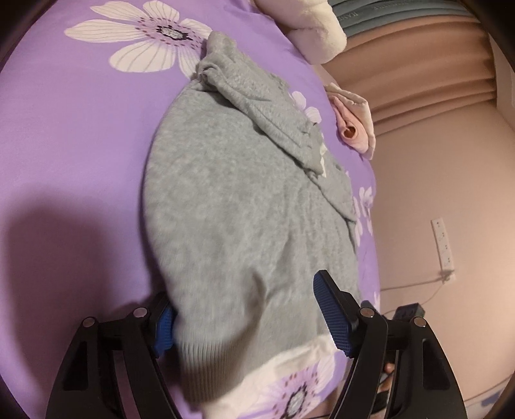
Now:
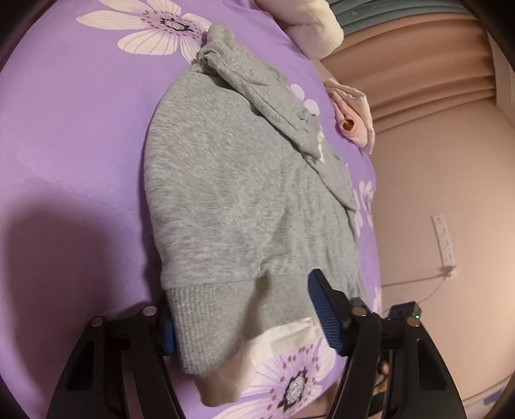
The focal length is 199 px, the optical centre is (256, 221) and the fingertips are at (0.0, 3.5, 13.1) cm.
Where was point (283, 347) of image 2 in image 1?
[286, 370]
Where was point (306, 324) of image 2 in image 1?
[308, 348]
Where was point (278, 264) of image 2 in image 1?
[283, 295]
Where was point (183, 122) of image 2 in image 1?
[183, 158]
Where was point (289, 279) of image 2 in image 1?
[293, 307]
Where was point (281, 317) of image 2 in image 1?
[285, 343]
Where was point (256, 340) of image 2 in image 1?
[261, 368]
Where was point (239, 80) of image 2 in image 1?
[241, 98]
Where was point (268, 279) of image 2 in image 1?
[273, 310]
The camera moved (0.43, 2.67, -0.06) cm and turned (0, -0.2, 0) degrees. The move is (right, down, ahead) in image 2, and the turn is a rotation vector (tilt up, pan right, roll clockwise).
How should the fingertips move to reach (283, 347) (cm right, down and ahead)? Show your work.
Same point in image 1: (286, 370)
Lens distortion: too large to triangulate
Depth ≈ 13.9 cm
Right of the camera ≈ 2.2 cm
Down from the camera ≈ 10.3 cm
From the fingertips = (right, down, depth) - fingertips = (2.2, 10.3, 13.9) - (0.0, 3.5, 13.1) = (2.2, 6.8, 0.8) cm
Between the fingers? no
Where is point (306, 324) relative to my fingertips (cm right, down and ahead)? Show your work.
Same point in image 1: (308, 348)
Lens distortion: too large to triangulate
Depth ≈ 15.3 cm
Right of the camera ≈ 4.4 cm
Down from the camera ≈ 9.0 cm
From the fingertips = (right, down, depth) - fingertips = (4.4, 9.0, 15.3) - (0.0, 3.5, 13.1) = (4.4, 5.5, 2.2) cm
Between the fingers? no
